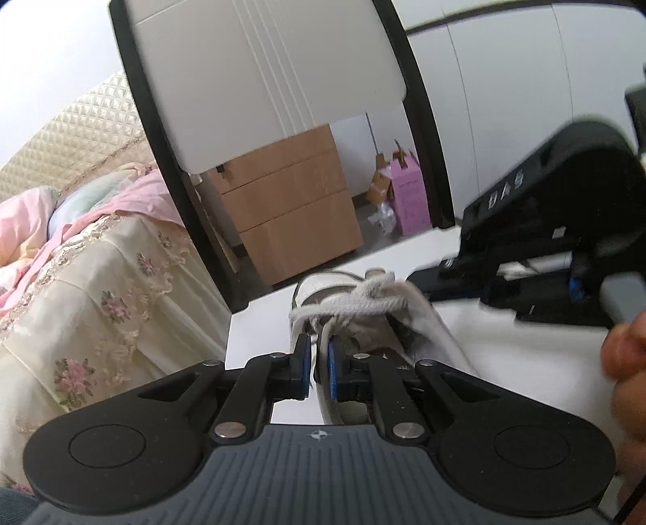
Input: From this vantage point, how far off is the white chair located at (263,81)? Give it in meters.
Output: 0.298
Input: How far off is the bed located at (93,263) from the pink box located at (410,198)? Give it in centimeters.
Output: 104.8
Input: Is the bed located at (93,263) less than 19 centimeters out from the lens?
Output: no
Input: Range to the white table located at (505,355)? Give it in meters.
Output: 0.212
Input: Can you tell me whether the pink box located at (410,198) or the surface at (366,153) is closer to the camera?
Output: pink box located at (410,198)
